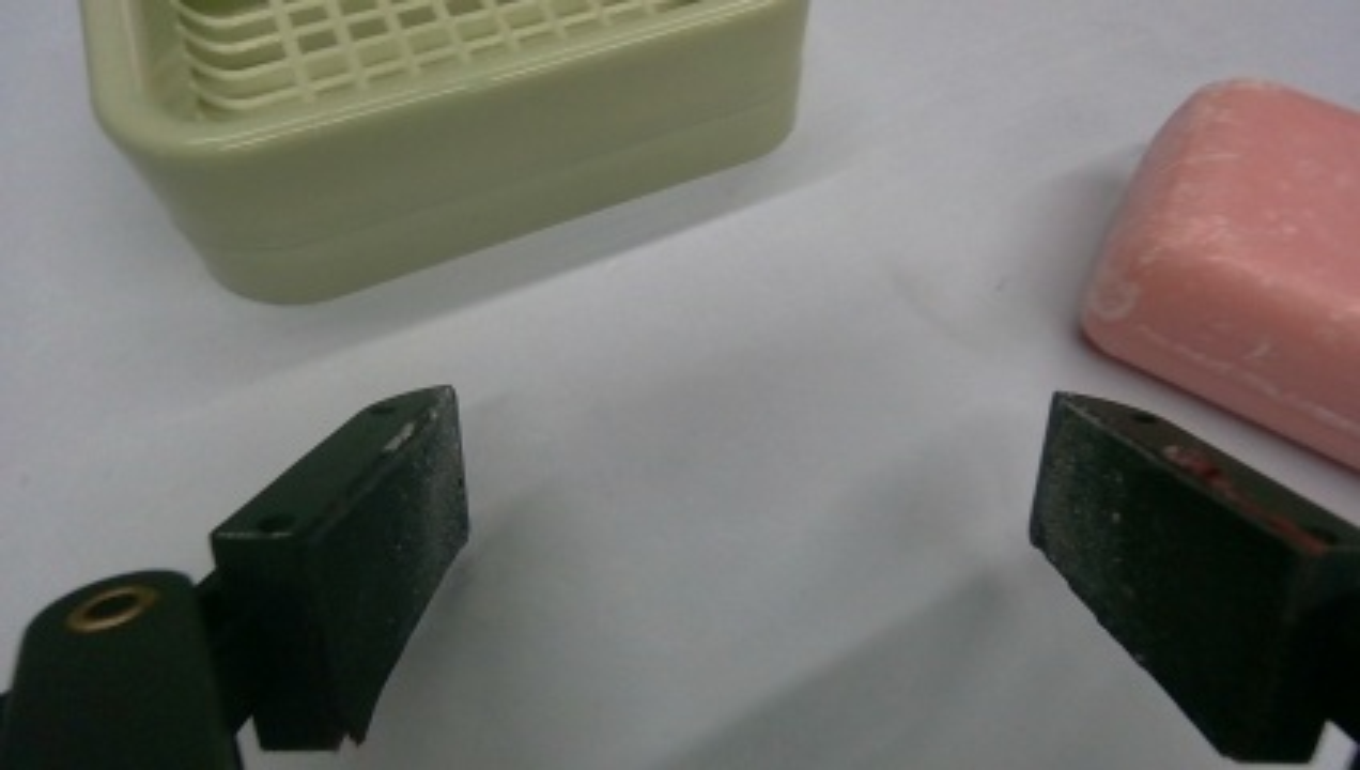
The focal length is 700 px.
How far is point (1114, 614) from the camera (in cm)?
7.6
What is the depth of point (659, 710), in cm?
9.5
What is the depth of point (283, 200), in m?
0.107
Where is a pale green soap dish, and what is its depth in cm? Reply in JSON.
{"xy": [357, 136], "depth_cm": 10.5}
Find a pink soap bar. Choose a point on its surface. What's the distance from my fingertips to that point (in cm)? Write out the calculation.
Where the fingertips would meet: at (739, 431), depth ~ 11.4 cm
Pink soap bar: at (1226, 287), depth ~ 10.1 cm
Ahead = object depth - fingertip depth = 10.1 - 11.4 = -1.3 cm
Right of the fingertips ~ 7.0 cm
Down from the fingertips ~ -2.2 cm
Straight-line distance = sqrt(ahead**2 + right**2 + down**2) = sqrt((-1.3)**2 + 7.0**2 + (-2.2)**2) = 7.5 cm
